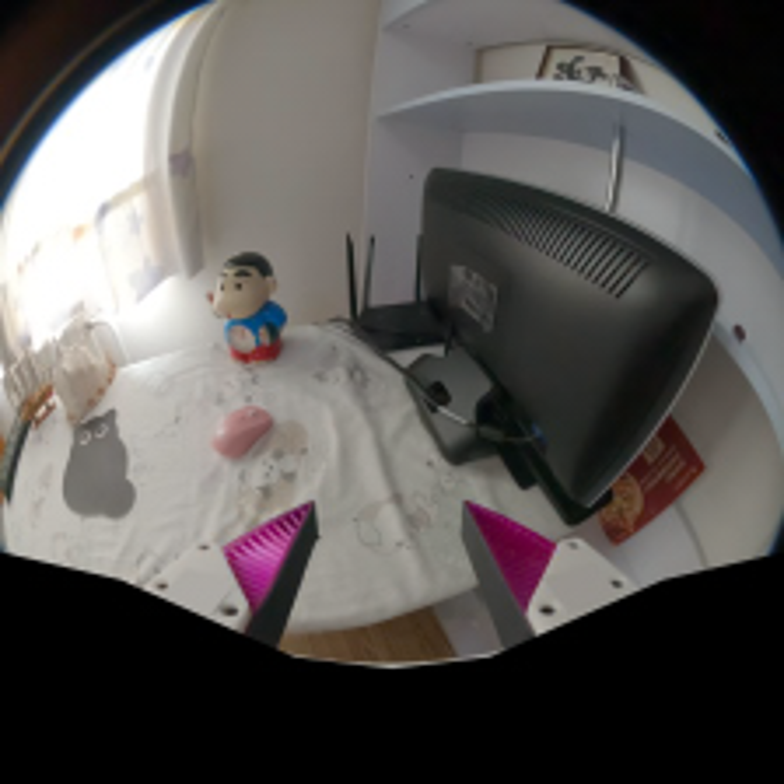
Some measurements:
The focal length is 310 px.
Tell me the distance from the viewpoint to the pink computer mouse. 0.44 metres
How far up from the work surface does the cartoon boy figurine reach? 0.21 metres
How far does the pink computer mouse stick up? 0.03 metres
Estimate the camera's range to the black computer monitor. 0.23 metres
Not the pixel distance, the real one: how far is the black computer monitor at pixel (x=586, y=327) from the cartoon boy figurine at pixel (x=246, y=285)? 0.51 metres
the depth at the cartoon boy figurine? 0.48 metres
